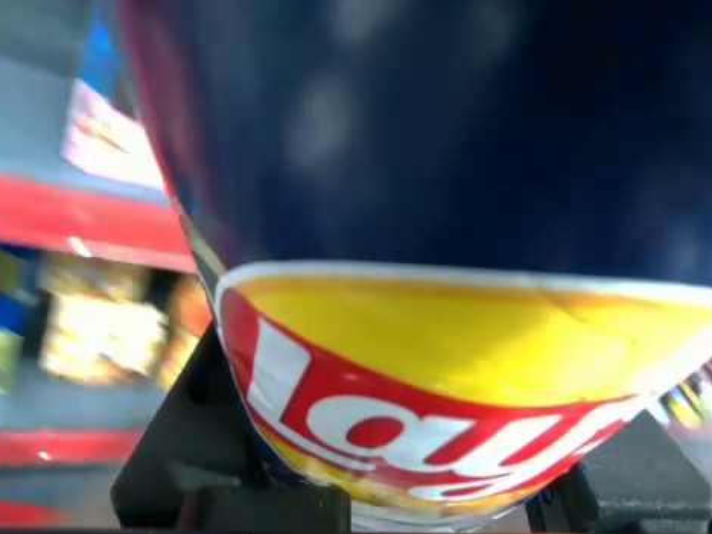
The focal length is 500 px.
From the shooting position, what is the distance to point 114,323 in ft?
1.895

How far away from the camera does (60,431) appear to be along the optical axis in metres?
0.604

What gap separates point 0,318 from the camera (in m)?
0.527

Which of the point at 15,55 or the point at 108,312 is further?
the point at 108,312

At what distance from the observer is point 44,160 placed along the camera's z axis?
33.9 centimetres

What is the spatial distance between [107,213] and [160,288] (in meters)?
0.356

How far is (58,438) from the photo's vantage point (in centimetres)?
60.1

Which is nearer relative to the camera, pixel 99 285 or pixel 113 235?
pixel 113 235

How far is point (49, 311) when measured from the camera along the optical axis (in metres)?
0.571

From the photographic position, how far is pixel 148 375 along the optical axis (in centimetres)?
65.7

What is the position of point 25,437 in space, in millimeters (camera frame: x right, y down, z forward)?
(-388, 200, 584)

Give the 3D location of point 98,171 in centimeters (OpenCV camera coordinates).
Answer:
(-18.2, -6.8, 35.3)

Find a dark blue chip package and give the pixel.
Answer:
[475, 148]

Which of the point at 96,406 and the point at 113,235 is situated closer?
the point at 113,235

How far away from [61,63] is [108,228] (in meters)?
0.162

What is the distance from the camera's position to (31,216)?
13.08 inches

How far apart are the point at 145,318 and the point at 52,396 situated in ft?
0.531

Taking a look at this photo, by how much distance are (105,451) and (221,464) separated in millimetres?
666
